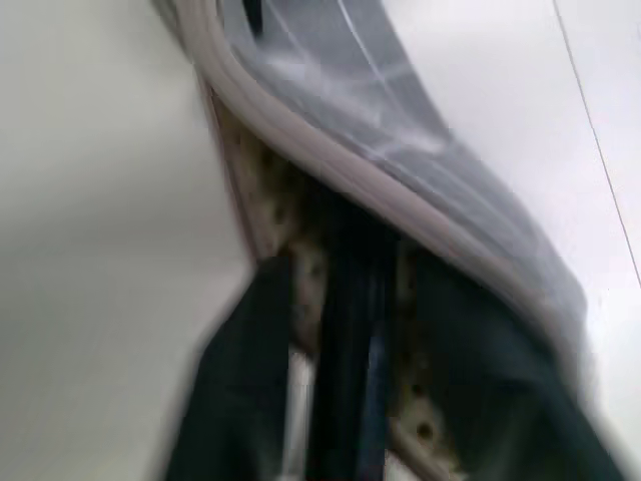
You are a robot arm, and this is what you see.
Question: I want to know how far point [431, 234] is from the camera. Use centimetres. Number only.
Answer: 7.2

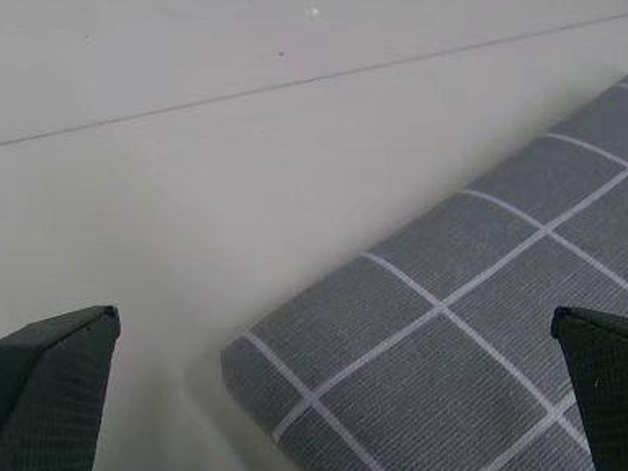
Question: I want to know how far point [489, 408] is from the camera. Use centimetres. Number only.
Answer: 14.0

